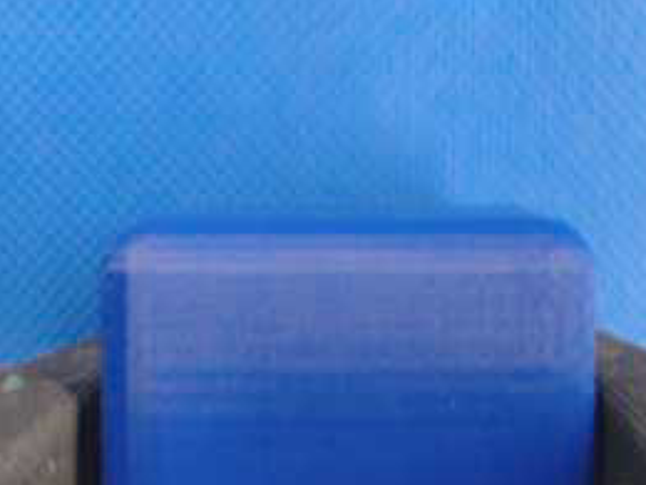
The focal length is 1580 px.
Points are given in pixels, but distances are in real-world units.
Prompt: Say how far the point at (229, 411) is from the point at (304, 312). Round it.
Response: About 1 cm.

Prompt: Check whether the distance from the camera to the blue block at pixel (349, 453) exceeds 25 cm. Yes or no?
Response: No.

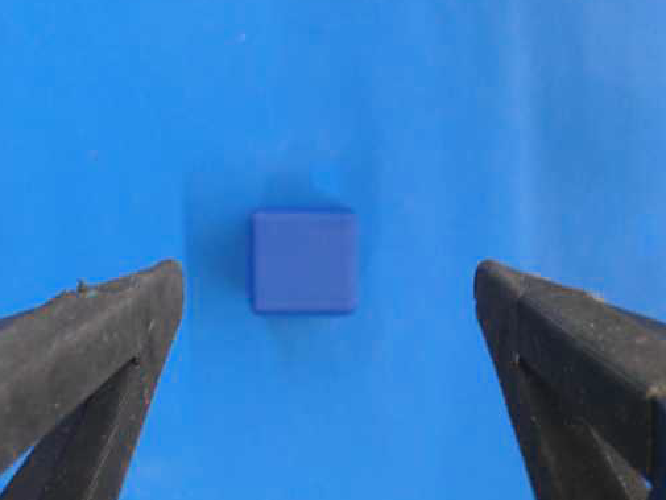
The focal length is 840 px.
Prompt: Say how far the blue block at pixel (303, 260) is from the point at (285, 433). Round it.
Response: About 9 cm.

Prompt: Check whether the distance from the camera to the blue block at pixel (303, 260) exceeds 46 cm. Yes or no?
Response: No.

